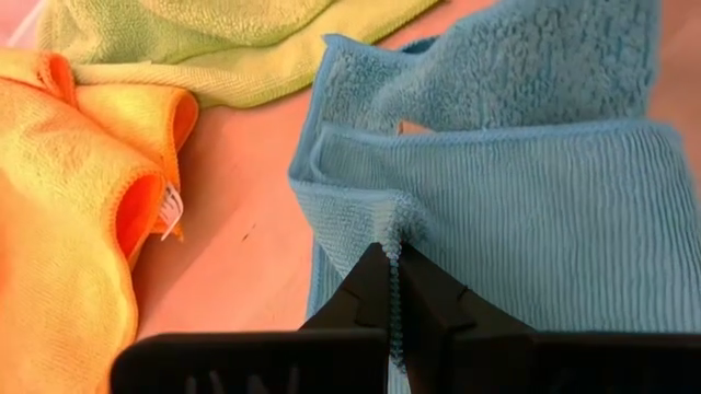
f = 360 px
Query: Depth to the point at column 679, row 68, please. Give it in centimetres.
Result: around 13.7 cm
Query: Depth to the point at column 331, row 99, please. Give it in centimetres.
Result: around 15.8 cm
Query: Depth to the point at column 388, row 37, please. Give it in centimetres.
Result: around 18.3 cm
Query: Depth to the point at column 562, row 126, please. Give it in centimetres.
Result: around 12.4 cm
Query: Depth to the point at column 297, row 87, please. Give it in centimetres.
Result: around 19.2 cm
